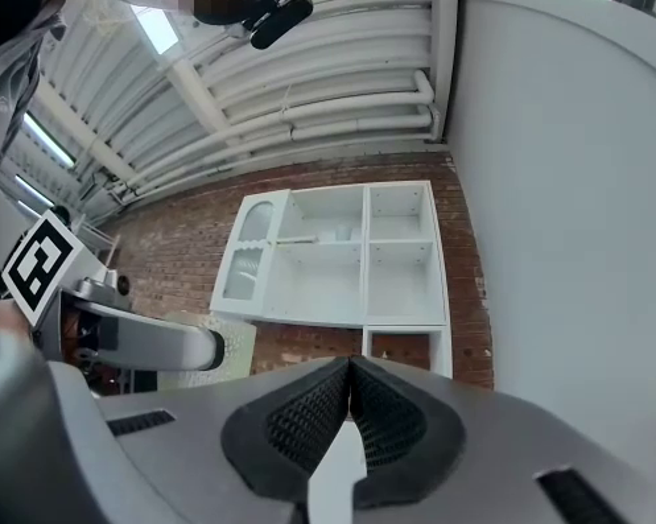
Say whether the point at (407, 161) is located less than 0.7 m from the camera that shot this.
No.
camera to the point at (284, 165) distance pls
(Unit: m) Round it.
About 1.62 m.
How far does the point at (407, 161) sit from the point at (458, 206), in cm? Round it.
About 52 cm.
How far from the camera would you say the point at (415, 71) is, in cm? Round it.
About 101 cm.
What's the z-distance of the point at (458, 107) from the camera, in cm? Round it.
About 91 cm.
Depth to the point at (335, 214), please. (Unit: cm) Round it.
About 112 cm.
